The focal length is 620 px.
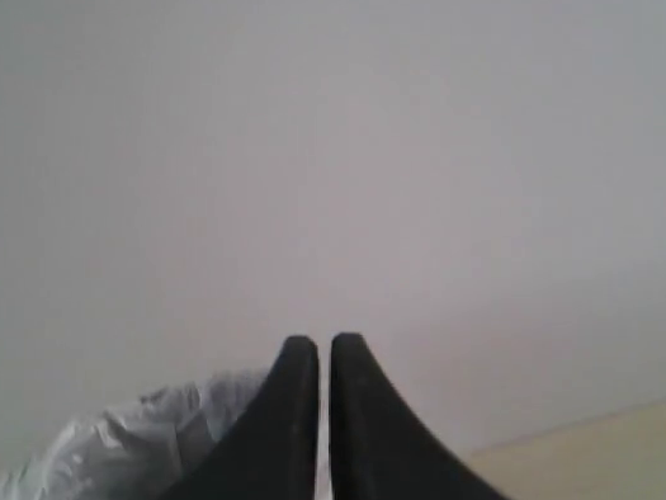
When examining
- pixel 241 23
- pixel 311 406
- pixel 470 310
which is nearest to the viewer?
pixel 311 406

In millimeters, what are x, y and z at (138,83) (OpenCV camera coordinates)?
(-187, -161, 594)

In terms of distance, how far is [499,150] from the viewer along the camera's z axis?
633 mm

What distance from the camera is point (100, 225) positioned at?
0.624 meters

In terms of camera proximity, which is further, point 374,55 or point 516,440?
point 516,440

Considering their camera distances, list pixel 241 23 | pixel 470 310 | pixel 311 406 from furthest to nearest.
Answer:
pixel 470 310
pixel 241 23
pixel 311 406

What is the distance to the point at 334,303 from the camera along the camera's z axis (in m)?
0.666

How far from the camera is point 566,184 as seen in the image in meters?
0.644

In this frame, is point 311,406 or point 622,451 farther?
point 622,451

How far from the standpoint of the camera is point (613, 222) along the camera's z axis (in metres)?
0.655

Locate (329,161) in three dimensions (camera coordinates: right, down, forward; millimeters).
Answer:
(-4, -89, 629)

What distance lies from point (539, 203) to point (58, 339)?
0.512 metres

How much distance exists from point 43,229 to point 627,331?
613 mm

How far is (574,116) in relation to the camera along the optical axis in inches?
24.70

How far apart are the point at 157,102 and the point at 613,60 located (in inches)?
17.66

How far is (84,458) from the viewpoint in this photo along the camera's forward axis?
49.5 centimetres

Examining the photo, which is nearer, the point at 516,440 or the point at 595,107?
the point at 595,107

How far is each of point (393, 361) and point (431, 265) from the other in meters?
0.113

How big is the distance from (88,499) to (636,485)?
1.580ft

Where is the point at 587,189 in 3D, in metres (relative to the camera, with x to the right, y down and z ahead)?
(0.262, -0.062, 0.646)

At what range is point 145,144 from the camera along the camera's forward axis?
0.608m

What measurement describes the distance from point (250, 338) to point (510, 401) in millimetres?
293

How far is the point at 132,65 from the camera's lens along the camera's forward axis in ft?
1.935
